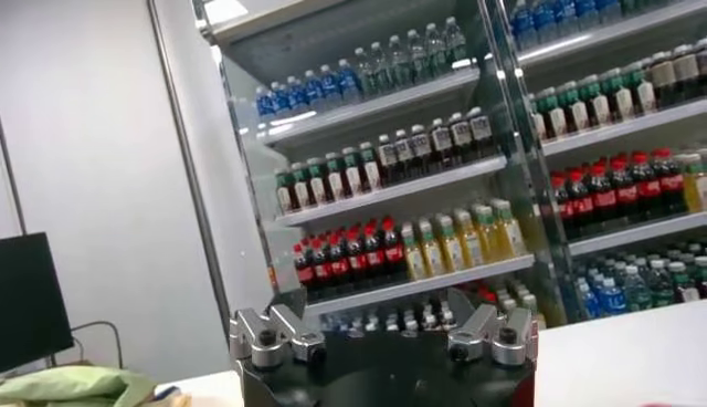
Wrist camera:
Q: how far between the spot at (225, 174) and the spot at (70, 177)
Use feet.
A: 3.4 ft
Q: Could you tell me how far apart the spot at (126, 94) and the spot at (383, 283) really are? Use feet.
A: 6.4 ft
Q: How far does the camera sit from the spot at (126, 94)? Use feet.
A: 7.1 ft
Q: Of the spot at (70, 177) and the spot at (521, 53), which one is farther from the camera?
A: The spot at (70, 177)
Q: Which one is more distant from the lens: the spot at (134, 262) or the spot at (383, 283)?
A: The spot at (134, 262)
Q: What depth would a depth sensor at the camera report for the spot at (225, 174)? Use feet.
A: 6.8 ft
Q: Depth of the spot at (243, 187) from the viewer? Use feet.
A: 6.8 ft
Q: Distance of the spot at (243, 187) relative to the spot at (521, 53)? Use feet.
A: 5.0 ft
